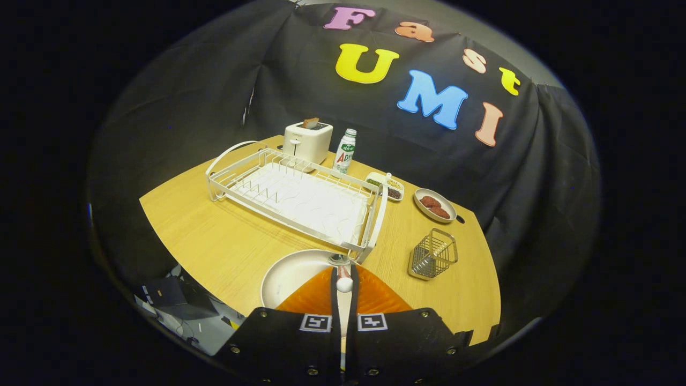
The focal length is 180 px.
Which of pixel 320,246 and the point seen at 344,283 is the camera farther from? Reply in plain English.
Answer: Of pixel 320,246 and the point seen at 344,283, the more remote from the camera is pixel 320,246.
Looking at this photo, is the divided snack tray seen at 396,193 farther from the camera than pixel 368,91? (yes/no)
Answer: No.
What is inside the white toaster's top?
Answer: Something brown that looks like a slice of bread is sticking out of the toaster's top.
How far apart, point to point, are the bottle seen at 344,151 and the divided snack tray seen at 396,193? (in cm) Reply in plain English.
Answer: The divided snack tray seen at 396,193 lies at a distance from the bottle seen at 344,151 of about 25.8 cm.
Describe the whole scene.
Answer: A wooden table holds a white dish rack, a toaster, a bottle, some dishes and a small wire basket. Behind it hangs a black cloth with large colourful letters on it. A gripper with orange parts reaches in from the bottom of the view.
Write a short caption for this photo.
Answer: Robot gripper at a table of kitchen items
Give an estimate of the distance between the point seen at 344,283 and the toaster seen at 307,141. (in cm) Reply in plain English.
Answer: The straight-line distance between the point seen at 344,283 and the toaster seen at 307,141 is 48.4 cm.
